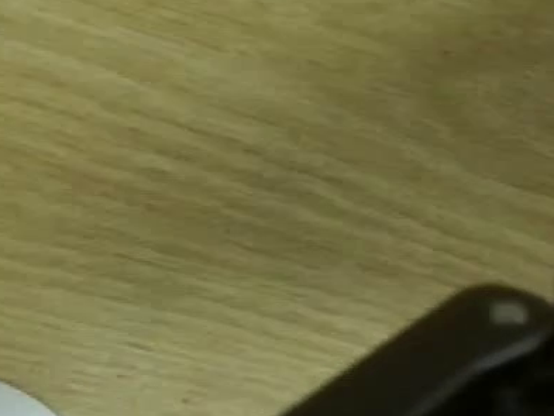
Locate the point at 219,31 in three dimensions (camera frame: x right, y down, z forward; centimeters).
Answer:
(-1.1, -3.6, 21.7)

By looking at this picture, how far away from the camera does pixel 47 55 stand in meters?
0.22

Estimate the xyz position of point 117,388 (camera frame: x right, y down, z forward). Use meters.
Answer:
(-0.034, 0.041, 0.254)

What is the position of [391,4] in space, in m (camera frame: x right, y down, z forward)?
(0.023, -0.042, 0.211)

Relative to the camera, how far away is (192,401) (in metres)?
0.26

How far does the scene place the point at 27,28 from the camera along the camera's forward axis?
0.22m

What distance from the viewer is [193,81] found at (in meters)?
0.22

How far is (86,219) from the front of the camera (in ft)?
0.78

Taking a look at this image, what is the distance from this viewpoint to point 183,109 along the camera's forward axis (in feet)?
0.74

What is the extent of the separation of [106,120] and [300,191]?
0.139 feet

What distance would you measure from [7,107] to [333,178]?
67mm

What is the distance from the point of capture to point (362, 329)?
24.4 cm

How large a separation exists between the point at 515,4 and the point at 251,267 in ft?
0.27

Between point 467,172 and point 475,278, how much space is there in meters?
0.03

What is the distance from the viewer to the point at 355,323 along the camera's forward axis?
9.59 inches

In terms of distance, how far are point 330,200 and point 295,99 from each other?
0.03 m

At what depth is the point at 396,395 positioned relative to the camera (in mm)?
107

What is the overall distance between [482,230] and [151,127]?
0.07m
